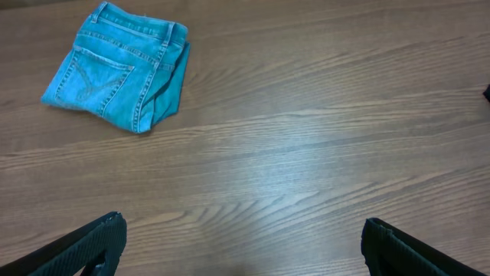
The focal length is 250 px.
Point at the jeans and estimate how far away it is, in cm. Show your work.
Pixel: (118, 80)
Endpoints: (70, 50), (180, 85)
Apparent size = √((180 - 70)² + (85 - 50)²) = 115 px
Actual size ≈ 23.1 cm
Distance = focal length × actual size / apparent size = 250 × 23.1 / 115 = 50.2 cm
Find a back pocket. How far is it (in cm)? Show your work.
Pixel: (94, 77)
Endpoints: (83, 109), (103, 56)
Apparent size = √((103 - 83)² + (109 - 56)²) = 57 px
Actual size ≈ 11.0 cm
Distance = focal length × actual size / apparent size = 250 × 11.0 / 57 = 48.2 cm
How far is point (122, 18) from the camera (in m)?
0.50
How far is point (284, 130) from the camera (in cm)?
49.9
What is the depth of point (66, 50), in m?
0.57
